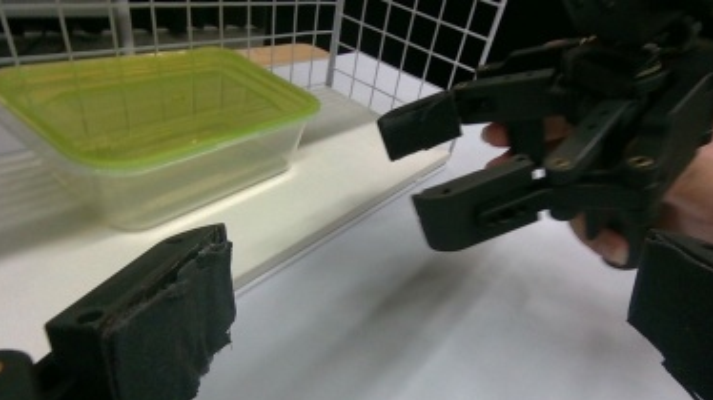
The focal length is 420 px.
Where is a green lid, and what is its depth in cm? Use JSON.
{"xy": [147, 100], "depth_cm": 28.4}
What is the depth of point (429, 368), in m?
0.215
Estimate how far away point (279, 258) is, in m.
0.237
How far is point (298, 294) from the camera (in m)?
0.231
